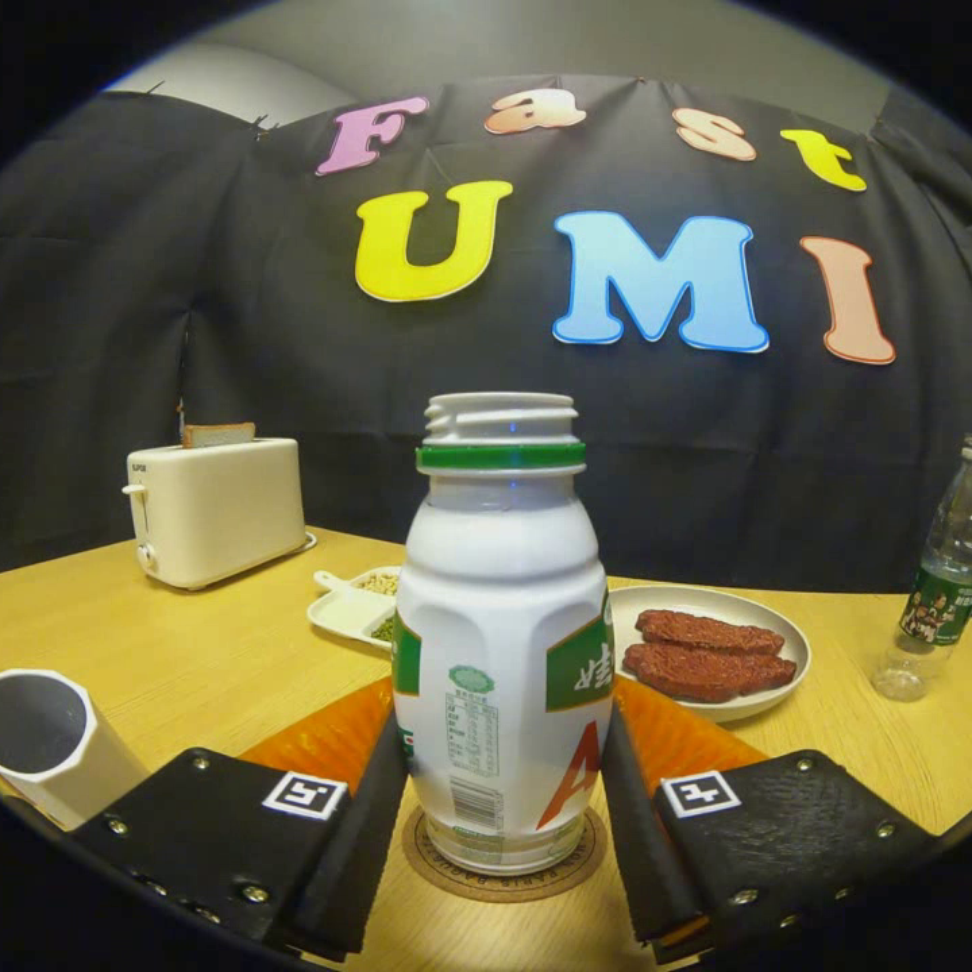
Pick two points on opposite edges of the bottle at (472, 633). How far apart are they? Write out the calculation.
Physical size ≈ 5.2 cm
Opposite edges: (394, 633), (612, 633)
Size in pixels = 612 - 394 = 218 px
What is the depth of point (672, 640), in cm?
31.1
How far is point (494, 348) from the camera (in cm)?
71.1
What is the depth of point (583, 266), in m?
0.645
